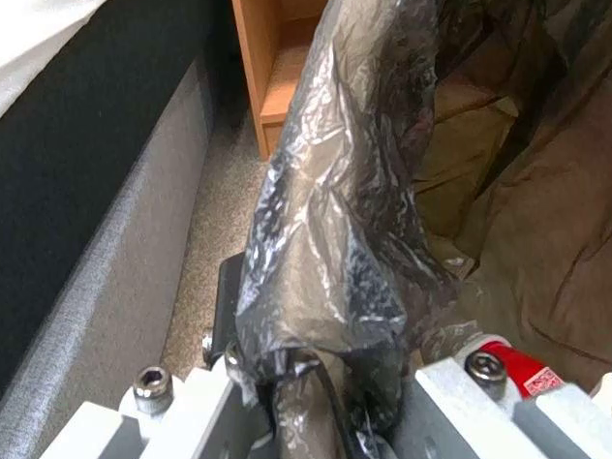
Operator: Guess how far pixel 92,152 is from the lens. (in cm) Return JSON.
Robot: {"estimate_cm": 39.2}
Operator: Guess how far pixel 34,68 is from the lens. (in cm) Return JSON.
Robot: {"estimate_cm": 30.6}
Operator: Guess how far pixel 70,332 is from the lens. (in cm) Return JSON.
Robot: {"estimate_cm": 33.9}
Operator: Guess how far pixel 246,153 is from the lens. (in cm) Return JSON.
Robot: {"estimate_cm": 78.6}
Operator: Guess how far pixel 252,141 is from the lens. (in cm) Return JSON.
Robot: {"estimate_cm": 80.3}
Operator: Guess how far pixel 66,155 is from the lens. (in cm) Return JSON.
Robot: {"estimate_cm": 35.8}
